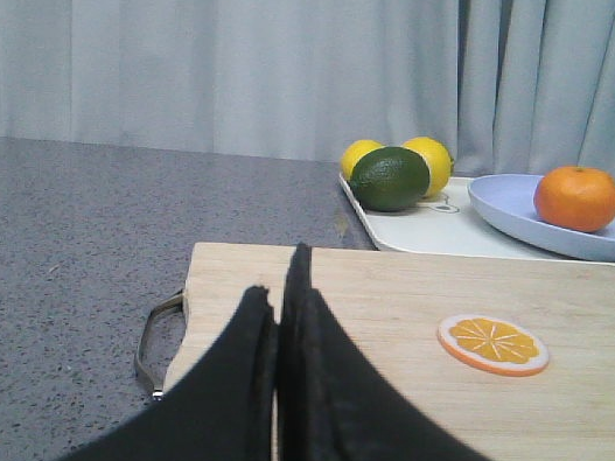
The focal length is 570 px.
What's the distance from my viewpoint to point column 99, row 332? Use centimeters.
32.2 centimeters
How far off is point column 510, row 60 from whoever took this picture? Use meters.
0.773 meters
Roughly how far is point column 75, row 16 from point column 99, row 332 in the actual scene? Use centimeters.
51.5 centimeters
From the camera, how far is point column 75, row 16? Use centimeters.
68.9 centimeters
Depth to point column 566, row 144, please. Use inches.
32.5 inches
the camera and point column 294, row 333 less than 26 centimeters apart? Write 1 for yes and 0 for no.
1
